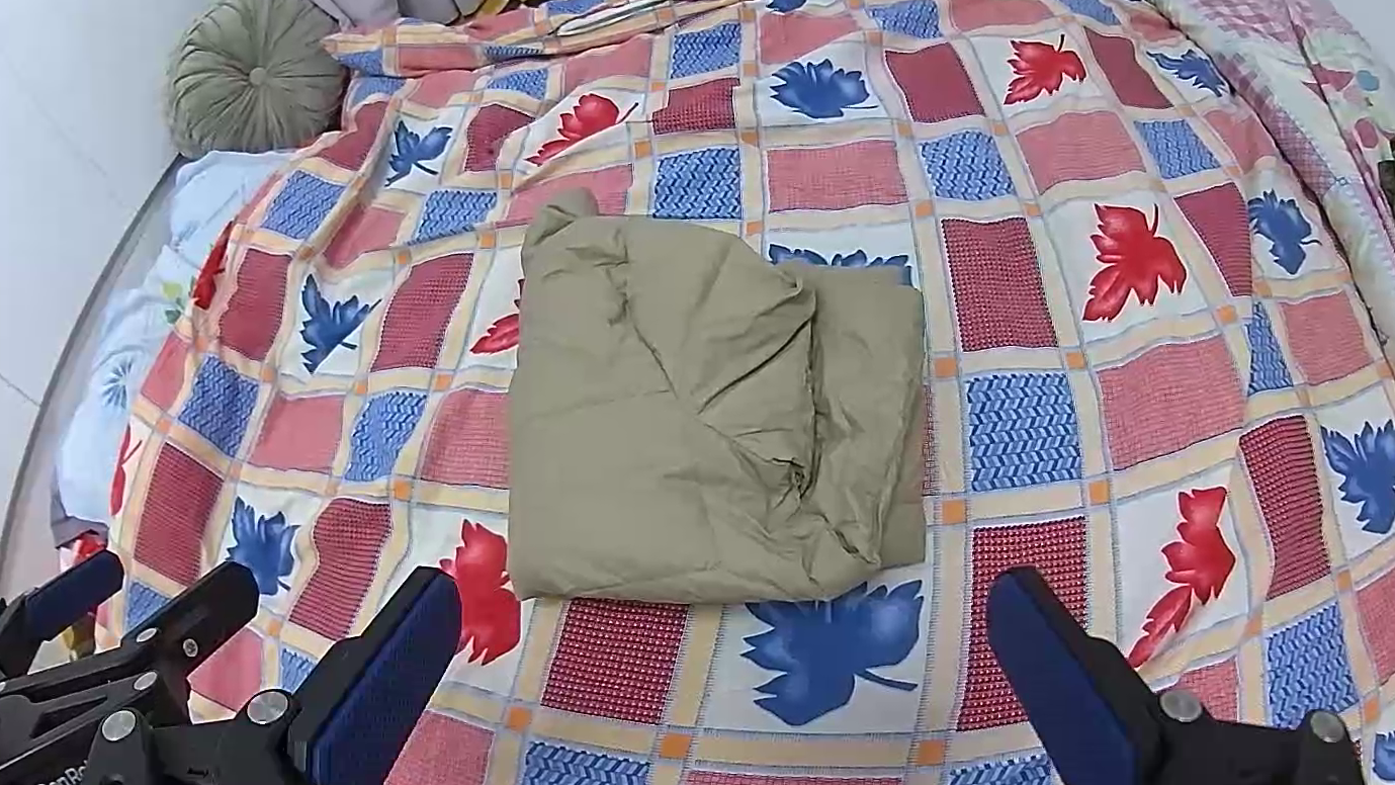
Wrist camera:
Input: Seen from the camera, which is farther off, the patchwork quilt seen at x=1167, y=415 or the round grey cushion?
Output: The round grey cushion
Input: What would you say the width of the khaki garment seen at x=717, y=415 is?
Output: 29.9 centimetres
